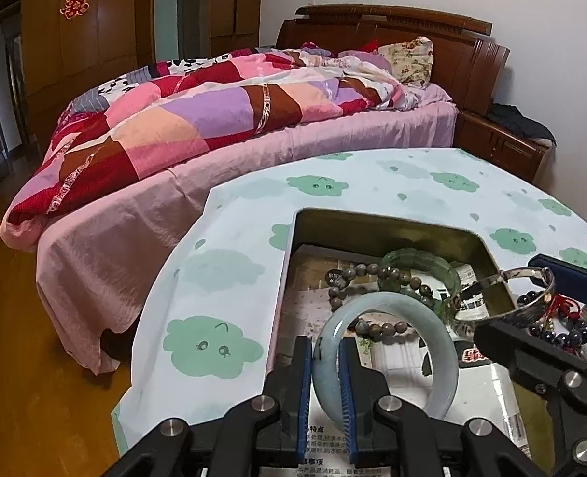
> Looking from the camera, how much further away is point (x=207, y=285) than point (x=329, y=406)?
Approx. 4.2in.
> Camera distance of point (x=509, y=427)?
Approx. 4.5in.
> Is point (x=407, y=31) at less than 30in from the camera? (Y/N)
N.
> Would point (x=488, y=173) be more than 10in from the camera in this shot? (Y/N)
Y.
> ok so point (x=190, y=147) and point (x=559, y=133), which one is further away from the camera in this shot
Point (x=559, y=133).
